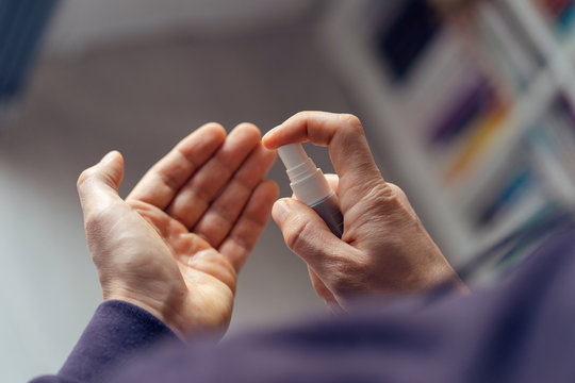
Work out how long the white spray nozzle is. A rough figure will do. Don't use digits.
four centimetres

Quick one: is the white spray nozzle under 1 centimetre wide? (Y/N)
N

